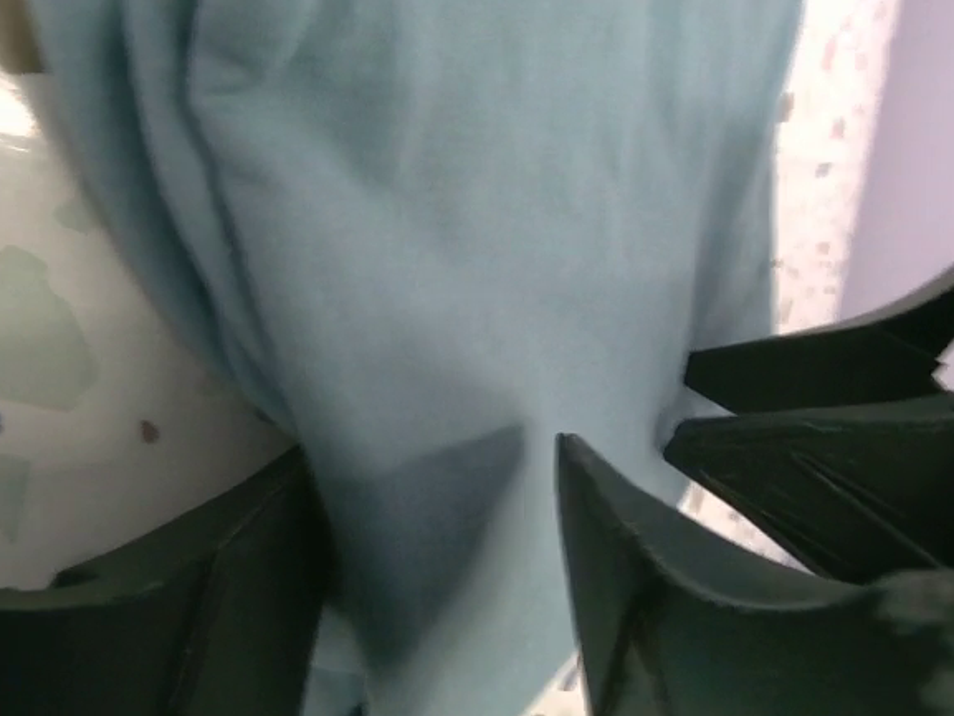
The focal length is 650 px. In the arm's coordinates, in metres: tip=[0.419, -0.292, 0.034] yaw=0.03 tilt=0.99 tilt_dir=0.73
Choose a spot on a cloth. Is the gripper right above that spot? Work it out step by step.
Cloth: at (440, 186)
Spot straight below the gripper: (445, 445)
Error right in the picture ≈ 0.006 m
Error up in the picture ≈ 0.057 m
Picture right, in the arm's axes = (cos(yaw), sin(yaw)) = (cos(0.03), sin(0.03)) = (1.000, 0.030)
Picture up, in the arm's axes = (-sin(yaw), cos(yaw)) = (-0.030, 1.000)
Move = error right * picture right + error up * picture up = 0.006 * (1.000, 0.030) + 0.057 * (-0.030, 1.000) = (0.004, 0.057) m
Target = tip + move = (0.419, -0.292) + (0.004, 0.057) = (0.423, -0.235) m
Distance to move = sqrt(0.004^2 + 0.057^2) = 0.057 m
Lined up (within 0.02 m)? 0.057 >= 0.02, so no
